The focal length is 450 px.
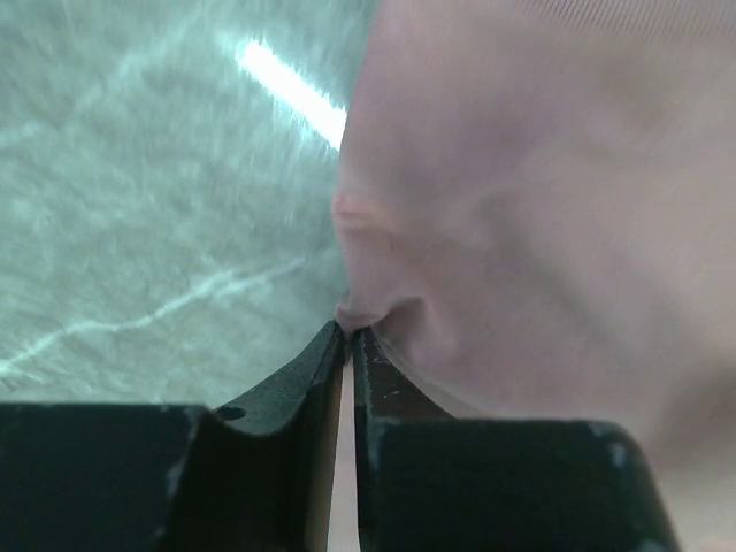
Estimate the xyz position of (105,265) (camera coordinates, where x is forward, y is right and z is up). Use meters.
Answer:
(0.154, -0.090, 0.005)

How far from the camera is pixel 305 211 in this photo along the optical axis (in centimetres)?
13.3

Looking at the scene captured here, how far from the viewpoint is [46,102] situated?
0.127 m

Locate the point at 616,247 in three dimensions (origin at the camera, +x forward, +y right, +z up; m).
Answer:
(0.130, 0.073, 0.009)

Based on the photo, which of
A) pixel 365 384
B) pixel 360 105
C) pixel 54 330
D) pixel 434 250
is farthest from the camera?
pixel 54 330

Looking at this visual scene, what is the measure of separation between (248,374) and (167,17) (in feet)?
0.387

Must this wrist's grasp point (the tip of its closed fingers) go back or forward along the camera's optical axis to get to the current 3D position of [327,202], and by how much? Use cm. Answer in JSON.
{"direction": "back", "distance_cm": 1.8}

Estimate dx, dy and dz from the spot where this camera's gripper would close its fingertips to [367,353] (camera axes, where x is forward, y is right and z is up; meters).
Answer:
(-0.036, 0.006, -0.001)

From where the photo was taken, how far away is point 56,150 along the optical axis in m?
0.135

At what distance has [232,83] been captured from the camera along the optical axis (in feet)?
0.385

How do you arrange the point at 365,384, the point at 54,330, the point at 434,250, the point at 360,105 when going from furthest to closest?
the point at 54,330, the point at 434,250, the point at 360,105, the point at 365,384

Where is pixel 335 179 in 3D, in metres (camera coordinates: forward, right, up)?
(0.127, -0.009, 0.028)

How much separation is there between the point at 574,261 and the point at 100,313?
16.5cm

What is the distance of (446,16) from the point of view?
102 mm

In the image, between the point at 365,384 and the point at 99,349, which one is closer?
the point at 365,384

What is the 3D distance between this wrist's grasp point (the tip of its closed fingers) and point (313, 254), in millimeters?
29

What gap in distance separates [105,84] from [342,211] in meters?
0.073

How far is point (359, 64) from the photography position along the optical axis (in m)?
0.111

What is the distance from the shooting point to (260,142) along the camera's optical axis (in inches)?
4.90

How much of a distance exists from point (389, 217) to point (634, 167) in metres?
0.066

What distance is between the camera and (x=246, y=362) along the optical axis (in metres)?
0.168

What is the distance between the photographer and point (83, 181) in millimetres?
139

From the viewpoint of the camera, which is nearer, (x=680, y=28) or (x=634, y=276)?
(x=680, y=28)

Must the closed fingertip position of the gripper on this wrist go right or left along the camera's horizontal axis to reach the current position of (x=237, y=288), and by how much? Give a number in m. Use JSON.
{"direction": "left", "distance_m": 0.037}

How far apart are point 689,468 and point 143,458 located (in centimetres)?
20.7

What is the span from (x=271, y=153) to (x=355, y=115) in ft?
0.087

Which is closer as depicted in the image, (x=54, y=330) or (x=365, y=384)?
(x=365, y=384)
